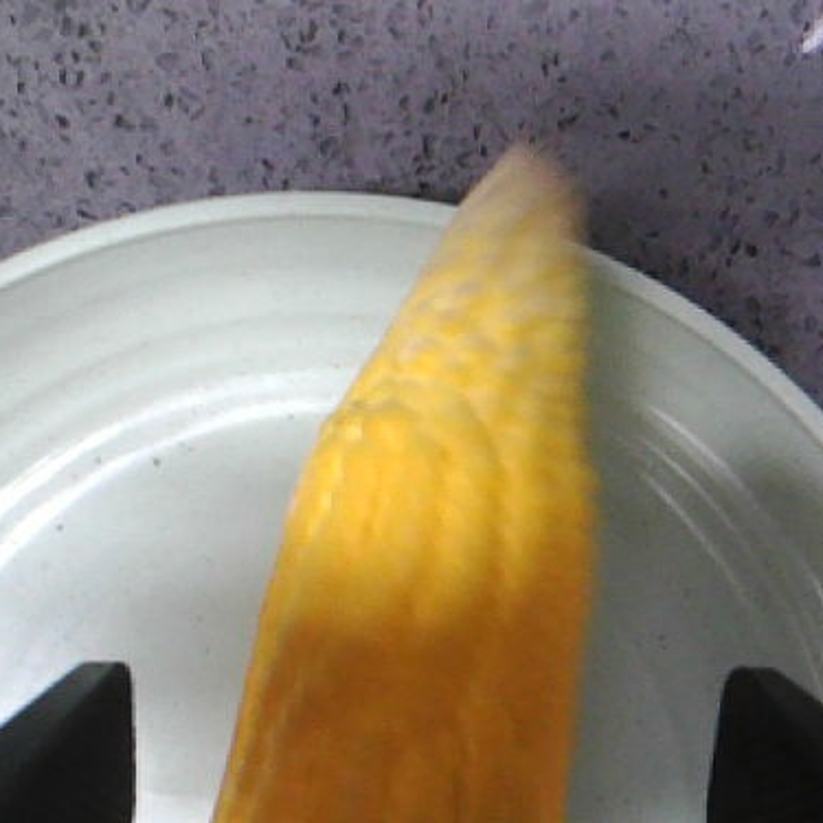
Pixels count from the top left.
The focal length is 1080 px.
How far in front of the end effector tip, along its axis, is the cream plate at 36,486?
=> Roughly 2 inches ahead of the tips.
For alignment with the cream plate at 36,486, would you move the gripper left or right?
=> Looks like left.
